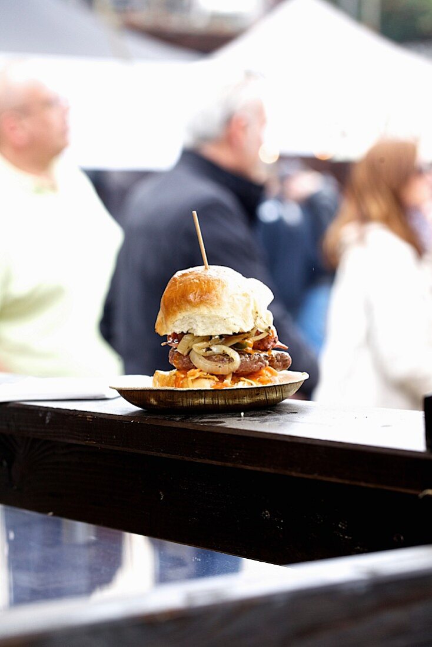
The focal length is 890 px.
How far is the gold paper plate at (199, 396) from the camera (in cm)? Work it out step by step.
Edges: (120, 395), (307, 379)
Real span ≈ 35.7 cm
Span in the image = sqrt((307 - 120)^2 + (395 - 379)^2) = 188 px
Distance = focal length * real span / span in the image = 890 * 35.7 / 188 = 169.0 cm
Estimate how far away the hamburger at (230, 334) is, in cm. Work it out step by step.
Edges: (155, 330), (276, 330)
Real span ≈ 23.3 cm
Span in the image = 276 - 155 = 121 px
Distance = focal length * real span / span in the image = 890 * 23.3 / 121 = 171.4 cm
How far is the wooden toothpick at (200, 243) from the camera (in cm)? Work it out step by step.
Edges: (193, 210), (207, 269)
Real span ≈ 11.7 cm
Span in the image = sqrt((207 - 193)^2 + (269 - 210)^2) = 61 px
Distance = focal length * real span / span in the image = 890 * 11.7 / 61 = 170.7 cm
